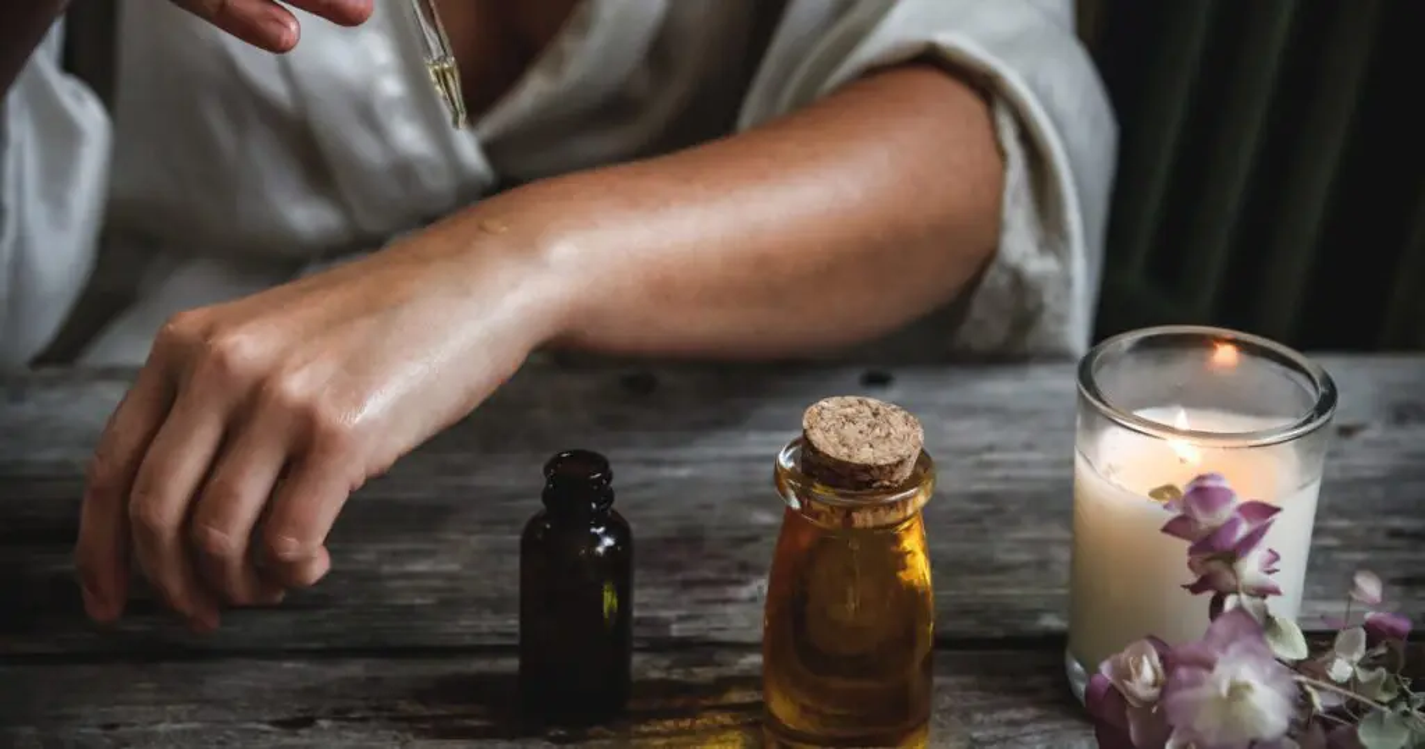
**Question:** The glass candle holder: how wide? Roughly is fine.
**Answer:** approximately 7cm

**Question:** How wide should I open the fingers to get around the amber glass bottle at x=848, y=609? Roughly is fine.
**Answer:** approximately 5cm

**Question:** So how long's the amber glass bottle at x=848, y=609? Roughly is fine.
**Answer:** approximately 9cm

**Question:** How long do you think the glass candle holder is? Roughly is fine.
**Answer:** approximately 11cm

**Question:** how far is the amber glass bottle at x=848, y=609 from the cork stopper at x=859, y=444 in real life
Roughly is fine.
**Answer:** approximately 5cm

**Question:** 8cm: is the cork stopper wider than that?
**Answer:** no

